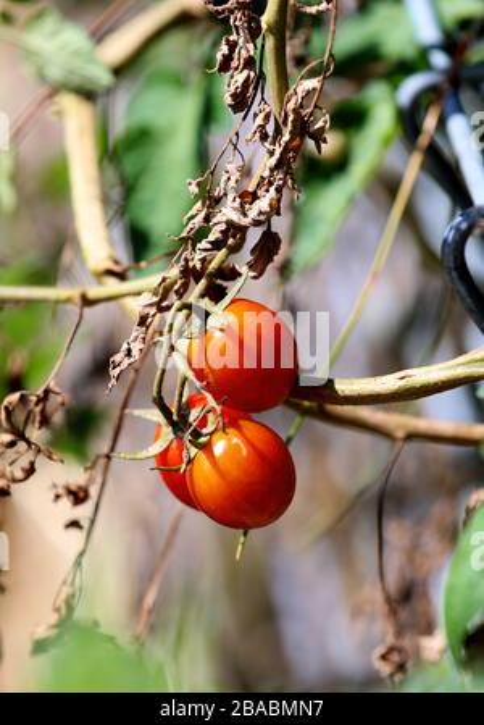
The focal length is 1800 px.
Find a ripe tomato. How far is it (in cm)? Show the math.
Location: (179, 446)
Edges: (170, 490), (205, 398)
Apparent span = sqrt((205 - 170)**2 + (490 - 398)**2) = 98 px
Physical span ~ 2.4 cm
Distance = focal length * physical span / apparent span = 1800 * 2.4 / 98 = 44.1 cm
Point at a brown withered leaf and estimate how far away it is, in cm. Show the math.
Location: (263, 252)
Edges: (252, 276), (275, 231)
Apparent span = sqrt((275 - 252)**2 + (276 - 231)**2) = 51 px
Physical span ~ 1.2 cm
Distance = focal length * physical span / apparent span = 1800 * 1.2 / 51 = 42.4 cm
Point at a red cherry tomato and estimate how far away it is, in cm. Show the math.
Location: (246, 357)
Edges: (225, 310), (270, 407)
Apparent span = sqrt((270 - 225)**2 + (407 - 310)**2) = 107 px
Physical span ~ 2.5 cm
Distance = focal length * physical span / apparent span = 1800 * 2.5 / 107 = 42.1 cm
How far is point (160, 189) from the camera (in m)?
0.655
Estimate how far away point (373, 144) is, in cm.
65.4
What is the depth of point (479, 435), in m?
0.564
